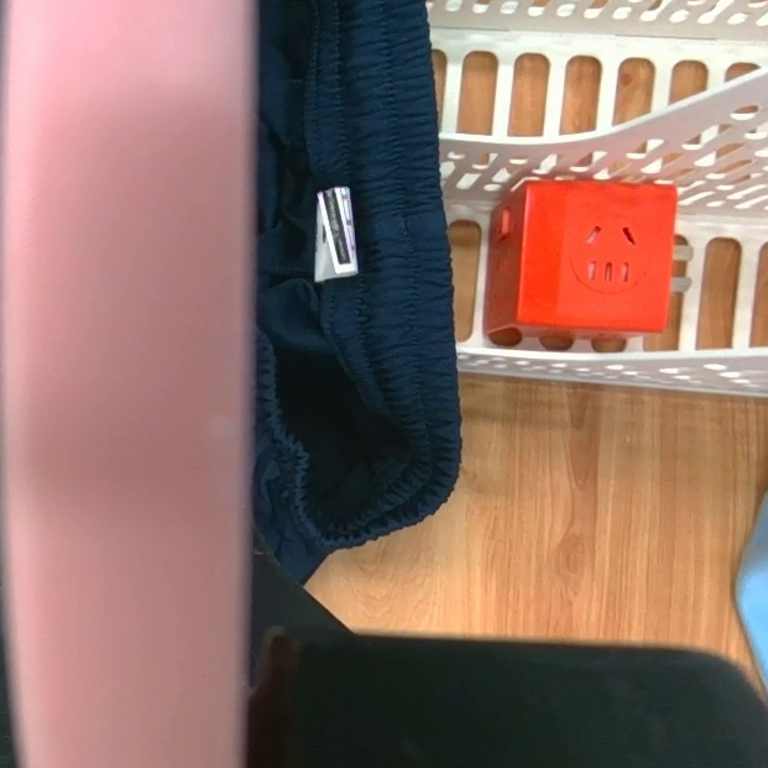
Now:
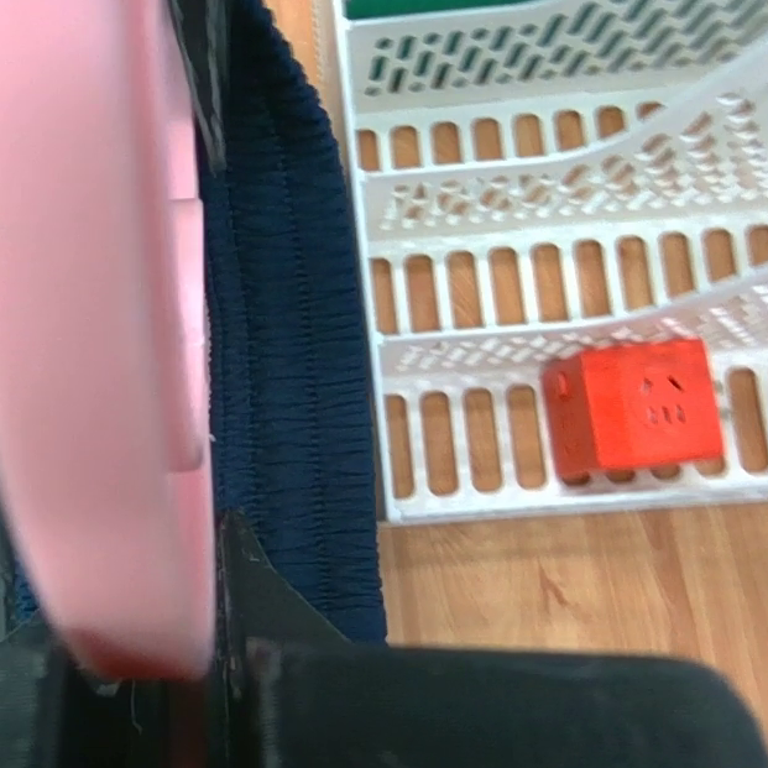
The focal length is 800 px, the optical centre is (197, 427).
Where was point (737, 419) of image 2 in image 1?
[705, 296]
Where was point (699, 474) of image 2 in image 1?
[642, 349]
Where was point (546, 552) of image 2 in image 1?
hidden
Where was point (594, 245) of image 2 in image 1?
[593, 63]
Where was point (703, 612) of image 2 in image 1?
[609, 503]
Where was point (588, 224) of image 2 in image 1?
[591, 35]
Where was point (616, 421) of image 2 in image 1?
[549, 269]
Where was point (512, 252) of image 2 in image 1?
[494, 59]
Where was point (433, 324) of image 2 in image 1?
hidden
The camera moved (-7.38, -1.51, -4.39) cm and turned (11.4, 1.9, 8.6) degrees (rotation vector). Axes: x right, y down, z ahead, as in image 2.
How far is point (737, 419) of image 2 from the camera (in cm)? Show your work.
Same point in image 1: (705, 296)
Lens distortion: small
With the camera's turn undone = (705, 296) rotated by (-11.4, -1.9, -8.6) degrees = (646, 387)
Parallax in x = 646 - 737 = -91 px
Pixels from centre = 646 - 197 = 449 px
Depth = (focal length * move right - pixels from centre * move ahead) / parallax = (800 * (-7.38) - 449 * (-4.39)) / (-91) = (-5904 - (-1971.11)) / (-91) = -3932.89 / (-91) = 43.2 cm
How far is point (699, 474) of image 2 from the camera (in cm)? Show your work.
Same point in image 1: (642, 349)
Lens distortion: small
With the camera's turn undone = (642, 349) rotated by (-11.4, -1.9, -8.6) degrees = (600, 446)
Parallax in x = 600 - 699 = -99 px
Pixels from centre = 600 - 197 = 403 px
Depth = (focal length * move right - pixels from centre * move ahead) / parallax = (800 * (-7.38) - 403 * (-4.39)) / (-99) = (-5904 - (-1769.17)) / (-99) = -4134.83 / (-99) = 41.8 cm
